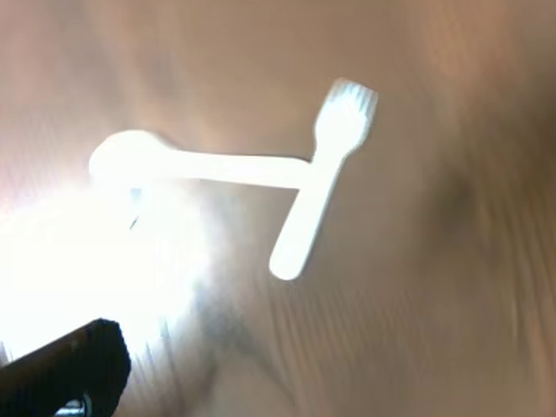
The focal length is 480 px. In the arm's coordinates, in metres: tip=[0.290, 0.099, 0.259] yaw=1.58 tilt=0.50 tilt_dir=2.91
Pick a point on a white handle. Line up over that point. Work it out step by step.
White handle: pixel (302, 223)
Going straight down, the gripper lands at: (295, 234)
Error right in the picture ≈ 0.005 m
Error up in the picture ≈ 0.009 m
Picture right, in the arm's axes = (cos(yaw), sin(yaw)) = (cos(1.58), sin(1.58)) = (-0.009, 1.000)
Picture up, in the arm's axes = (-sin(yaw), cos(yaw)) = (-1.000, -0.009)
Move = error right × picture right + error up × picture up = 0.005 × (-0.009, 1.000) + 0.009 × (-1.000, -0.009) = (-0.009, 0.005) m
New position = tip + move = (0.290, 0.099) + (-0.009, 0.005) = (0.281, 0.104) m
Length of the move = √((-0.009)² + 0.005²) = 0.010 m
Lined up before the move (within 0.02 m)? 0.010 < 0.02, so yes
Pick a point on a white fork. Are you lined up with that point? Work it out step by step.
White fork: pixel (345, 118)
Going straight down, the gripper lands at: (295, 234)
Error right in the picture ≈ 0.037 m
Error up in the picture ≈ 0.090 m
Picture right, in the arm's axes = (cos(yaw), sin(yaw)) = (cos(1.58), sin(1.58)) = (-0.009, 1.000)
Picture up, in the arm's axes = (-sin(yaw), cos(yaw)) = (-1.000, -0.009)
Move = error right × picture right + error up × picture up = 0.037 × (-0.009, 1.000) + 0.090 × (-1.000, -0.009) = (-0.090, 0.036) m
New position = tip + move = (0.290, 0.099) + (-0.090, 0.036) = (0.200, 0.135) m
Length of the move = √((-0.090)² + 0.036²) = 0.097 m
Lined up (within 0.02 m)? 0.097 ≥ 0.02, so no
